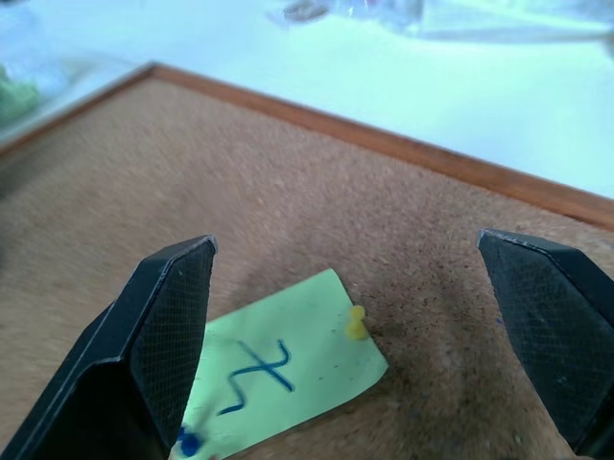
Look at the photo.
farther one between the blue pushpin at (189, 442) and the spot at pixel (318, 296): The spot at pixel (318, 296).
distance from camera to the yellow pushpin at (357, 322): 14.4 cm.
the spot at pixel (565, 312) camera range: 6.9 cm.
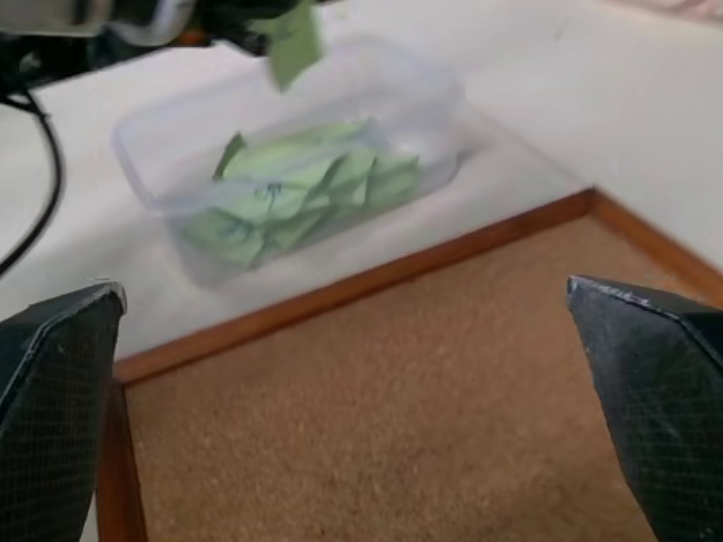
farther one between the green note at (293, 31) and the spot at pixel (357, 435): The green note at (293, 31).
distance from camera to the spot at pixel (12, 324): 7.3 cm.
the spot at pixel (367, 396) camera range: 27.7 cm.
